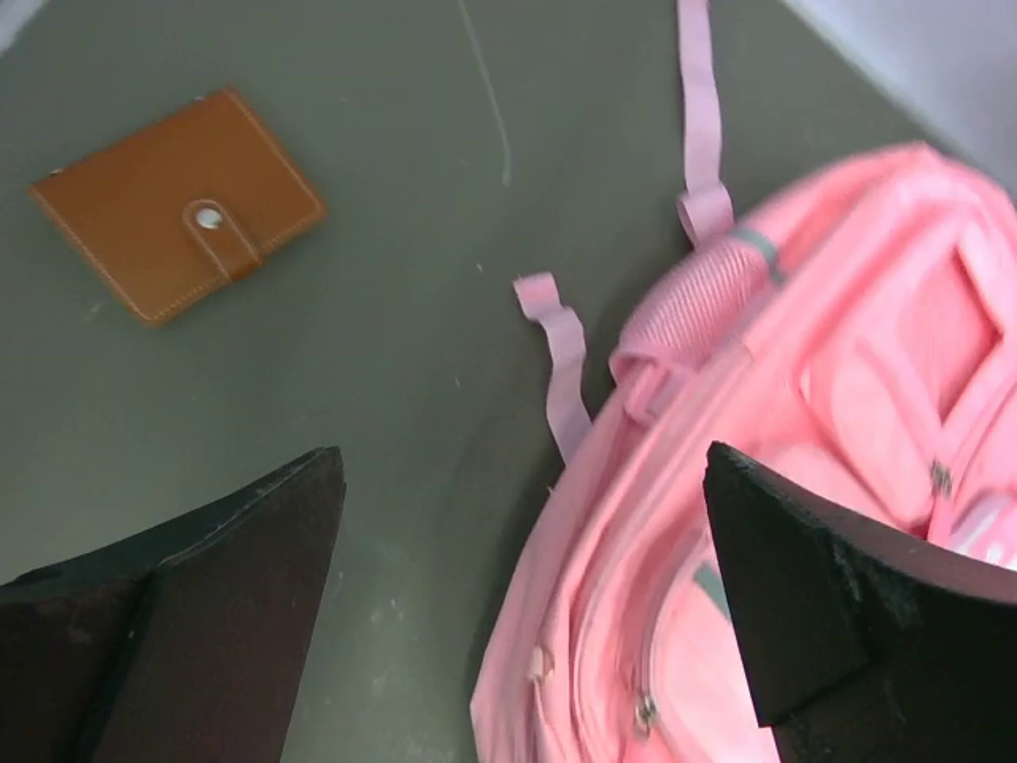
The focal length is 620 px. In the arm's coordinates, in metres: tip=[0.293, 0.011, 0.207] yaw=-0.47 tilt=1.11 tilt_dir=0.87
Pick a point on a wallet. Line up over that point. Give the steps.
Wallet: pixel (175, 204)
Spot straight below the gripper: (373, 483)
Gap right in the picture ≈ -0.101 m
Gap up in the picture ≈ 0.128 m
Picture right, in the arm's axes = (cos(yaw), sin(yaw)) = (cos(-0.47), sin(-0.47)) = (0.892, -0.453)
Picture up, in the arm's axes = (-sin(yaw), cos(yaw)) = (0.453, 0.892)
Move = gap right * picture right + gap up * picture up = -0.101 * (0.892, -0.453) + 0.128 * (0.453, 0.892) = (-0.032, 0.160) m
Goal = tip + move = (0.293, 0.011) + (-0.032, 0.160) = (0.261, 0.171) m
Length of the move = sqrt((-0.032)^2 + 0.160^2) = 0.163 m
Lined up already (within 0.02 m)? 0.163 >= 0.02, so no
